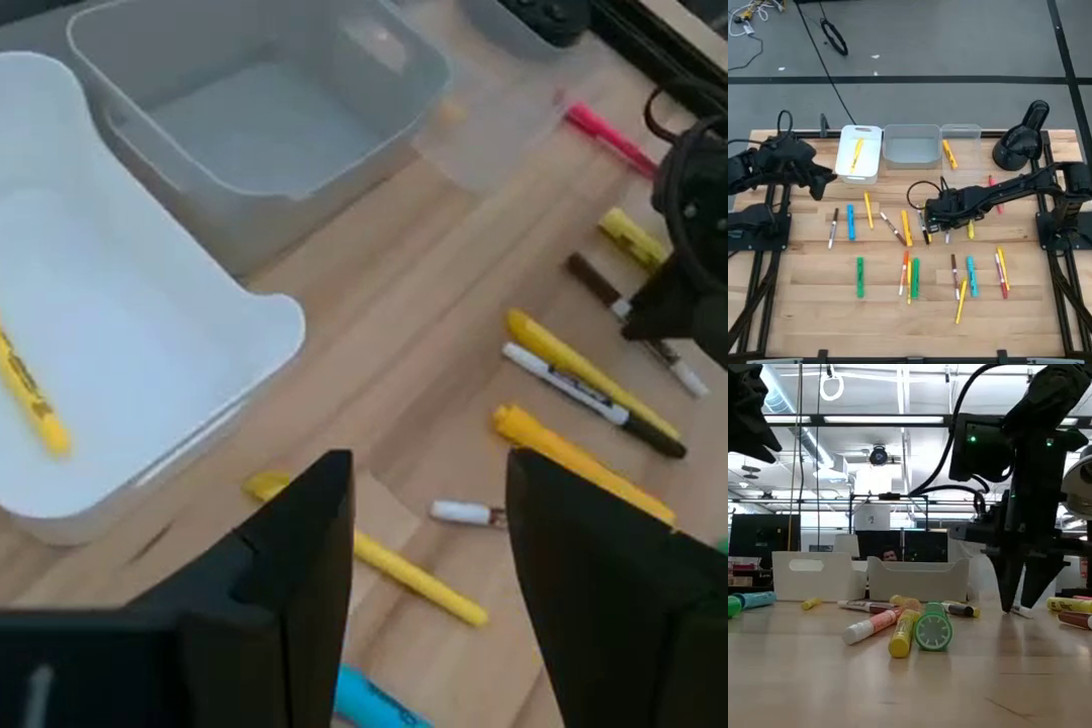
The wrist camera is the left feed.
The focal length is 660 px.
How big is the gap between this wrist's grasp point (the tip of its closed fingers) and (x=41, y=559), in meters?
0.235

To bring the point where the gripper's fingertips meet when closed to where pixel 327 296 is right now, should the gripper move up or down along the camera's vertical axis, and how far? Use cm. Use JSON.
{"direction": "up", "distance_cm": 6.1}

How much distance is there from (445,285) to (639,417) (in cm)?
15.1

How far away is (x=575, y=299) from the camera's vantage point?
1.516ft

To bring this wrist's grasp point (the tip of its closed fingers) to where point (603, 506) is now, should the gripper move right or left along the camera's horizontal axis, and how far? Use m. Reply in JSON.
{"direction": "right", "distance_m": 0.018}

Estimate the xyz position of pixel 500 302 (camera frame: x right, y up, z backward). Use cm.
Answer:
(9.1, 4.1, -43.7)

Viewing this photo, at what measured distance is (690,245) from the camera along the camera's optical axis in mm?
358

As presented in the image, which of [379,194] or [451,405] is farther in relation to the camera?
[379,194]

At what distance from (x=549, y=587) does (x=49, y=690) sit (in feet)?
0.218

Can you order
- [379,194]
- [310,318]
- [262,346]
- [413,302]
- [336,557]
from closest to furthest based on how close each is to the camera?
[336,557] → [262,346] → [310,318] → [413,302] → [379,194]

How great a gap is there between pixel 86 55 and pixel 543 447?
12.80 inches

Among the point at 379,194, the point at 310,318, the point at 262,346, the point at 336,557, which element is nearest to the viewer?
the point at 336,557

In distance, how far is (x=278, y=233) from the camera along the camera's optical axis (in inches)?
14.15

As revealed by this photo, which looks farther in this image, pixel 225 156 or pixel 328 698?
pixel 225 156

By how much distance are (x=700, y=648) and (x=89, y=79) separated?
1.129 feet

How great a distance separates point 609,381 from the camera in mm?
425

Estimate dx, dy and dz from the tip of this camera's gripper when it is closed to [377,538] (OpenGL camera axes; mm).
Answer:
(-5, -69, -223)

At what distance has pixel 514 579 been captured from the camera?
34.5cm

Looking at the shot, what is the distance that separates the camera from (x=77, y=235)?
35.3 centimetres

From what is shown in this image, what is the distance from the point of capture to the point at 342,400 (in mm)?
363

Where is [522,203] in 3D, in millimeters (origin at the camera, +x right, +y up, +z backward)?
(120, 121, -494)

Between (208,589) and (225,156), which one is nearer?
(208,589)

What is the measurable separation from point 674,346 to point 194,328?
34.0 cm

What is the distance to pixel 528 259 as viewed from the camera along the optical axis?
466 millimetres

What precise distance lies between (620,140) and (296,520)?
22.61 inches

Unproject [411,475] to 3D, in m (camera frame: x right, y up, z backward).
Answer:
(0.026, -0.061, -0.355)

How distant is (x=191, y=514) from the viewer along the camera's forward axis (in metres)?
0.308
